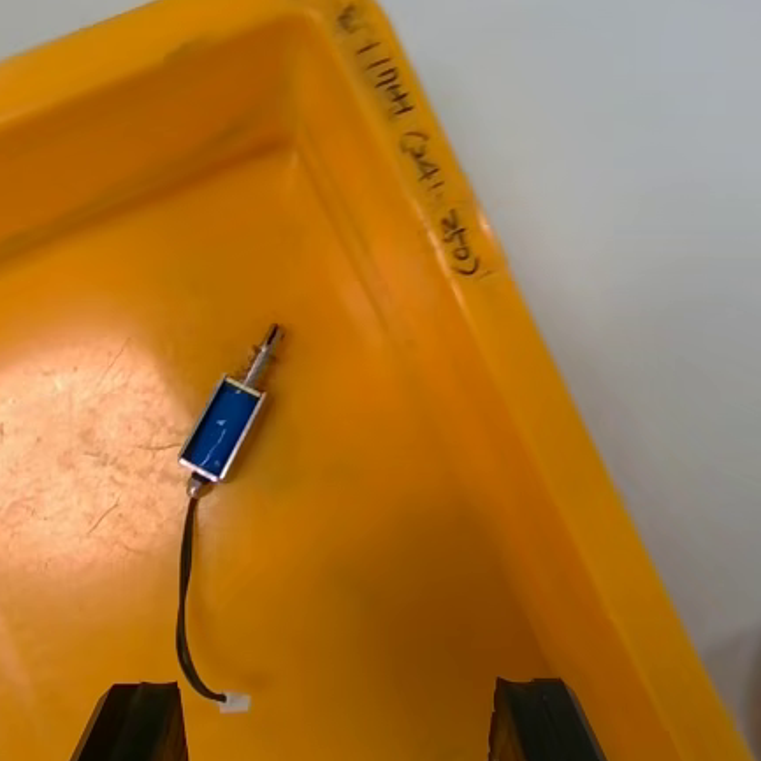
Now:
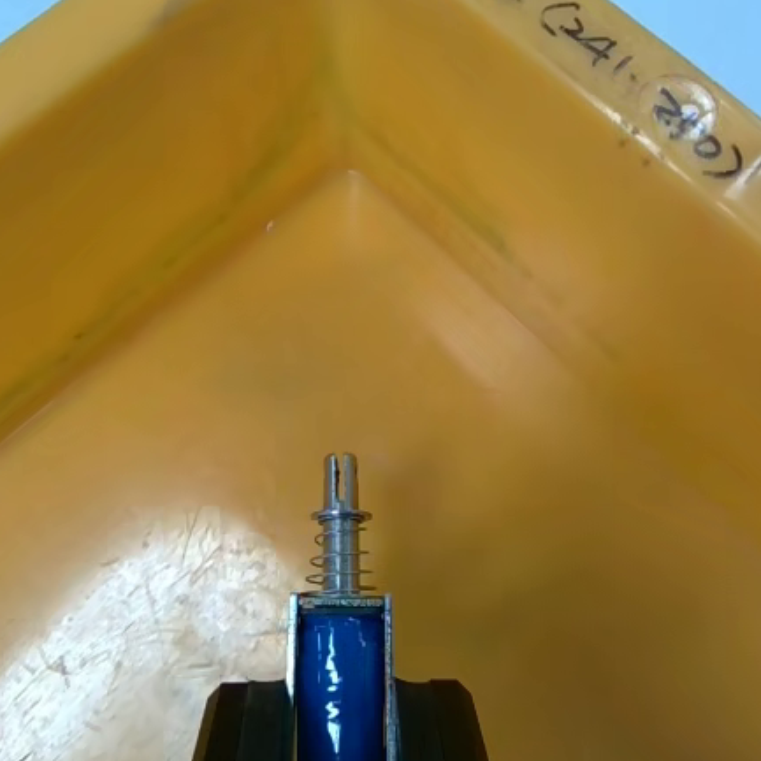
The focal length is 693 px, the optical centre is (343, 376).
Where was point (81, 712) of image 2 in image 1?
[7, 461]
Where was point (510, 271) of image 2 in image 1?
[368, 265]
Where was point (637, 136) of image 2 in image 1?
[427, 231]
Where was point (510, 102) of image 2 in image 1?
[376, 176]
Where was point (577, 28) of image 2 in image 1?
[420, 153]
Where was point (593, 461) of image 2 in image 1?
[383, 403]
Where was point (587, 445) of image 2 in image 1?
[384, 392]
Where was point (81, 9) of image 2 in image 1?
[122, 31]
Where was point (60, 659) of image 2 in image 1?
[0, 425]
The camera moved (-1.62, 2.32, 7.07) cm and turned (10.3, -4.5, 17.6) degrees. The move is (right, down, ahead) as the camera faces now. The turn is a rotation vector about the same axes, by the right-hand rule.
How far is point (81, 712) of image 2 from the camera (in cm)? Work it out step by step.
In image 1: (7, 461)
Lens distortion: small
With the camera's turn undone = (7, 461) rotated by (-10.3, 4.5, -17.6) degrees = (117, 678)
Disparity in x = 117 - 81 = 36 px
Pixels from centre = 117 - 343 = -226 px
Depth = (focal length × move right - pixels from centre × move ahead) / disparity = (693 × (-1.62) - (-226) × 7.07) / 36 = (-1122.66 - (-1597.82)) / 36 = 475.16 / 36 = 13.2 cm
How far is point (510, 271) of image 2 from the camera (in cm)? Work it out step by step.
In image 1: (368, 265)
Lens distortion: small
With the camera's turn undone = (368, 265) rotated by (-10.3, 4.5, -17.6) degrees = (406, 378)
Disparity in y = 378 - 271 = 107 px
Pixels from centre = 378 - 376 = 2 px
Depth = (focal length × move down - pixels from centre × move ahead) / disparity = (693 × 2.32 - 2 × 7.07) / 107 = (1607.76 - 14.14) / 107 = 1593.62 / 107 = 14.9 cm
